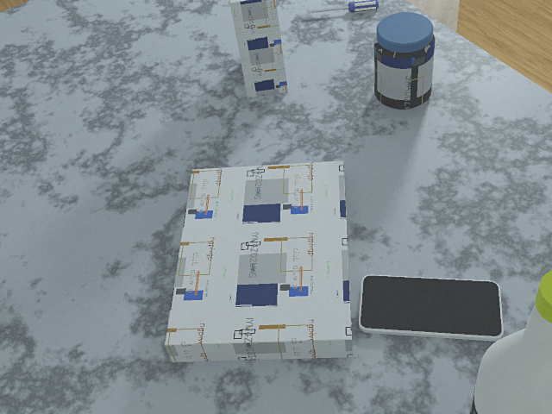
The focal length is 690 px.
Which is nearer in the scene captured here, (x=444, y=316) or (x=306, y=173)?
(x=444, y=316)

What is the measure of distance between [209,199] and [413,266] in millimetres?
259

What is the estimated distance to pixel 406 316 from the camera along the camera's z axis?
29.10 inches

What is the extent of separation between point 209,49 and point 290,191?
0.39 m

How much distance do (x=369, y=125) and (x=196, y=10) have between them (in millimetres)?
426

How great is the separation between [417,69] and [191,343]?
18.40 inches

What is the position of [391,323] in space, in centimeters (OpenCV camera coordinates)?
(12.4, 12.4, 73.6)

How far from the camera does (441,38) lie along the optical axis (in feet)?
3.48

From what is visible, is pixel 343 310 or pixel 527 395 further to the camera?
pixel 343 310

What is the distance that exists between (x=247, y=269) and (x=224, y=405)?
15.0 centimetres

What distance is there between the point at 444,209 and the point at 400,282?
0.13m

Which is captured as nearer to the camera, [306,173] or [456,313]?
[456,313]

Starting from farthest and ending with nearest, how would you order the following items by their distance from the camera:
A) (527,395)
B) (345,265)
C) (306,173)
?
(306,173), (345,265), (527,395)

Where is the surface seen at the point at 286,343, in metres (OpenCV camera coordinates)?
(0.011, 0.141, 0.706)

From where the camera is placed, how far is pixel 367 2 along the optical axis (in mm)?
1119

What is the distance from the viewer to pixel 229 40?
3.687 feet

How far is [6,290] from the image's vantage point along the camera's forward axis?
83.6 centimetres

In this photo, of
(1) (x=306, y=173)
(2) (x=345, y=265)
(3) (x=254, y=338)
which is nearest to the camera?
(3) (x=254, y=338)

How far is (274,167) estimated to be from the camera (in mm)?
867

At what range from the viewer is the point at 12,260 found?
2.841 ft

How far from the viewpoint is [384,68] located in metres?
0.92

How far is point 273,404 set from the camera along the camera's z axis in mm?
699

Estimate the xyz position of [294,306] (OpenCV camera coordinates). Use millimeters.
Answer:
(20, 106, 728)
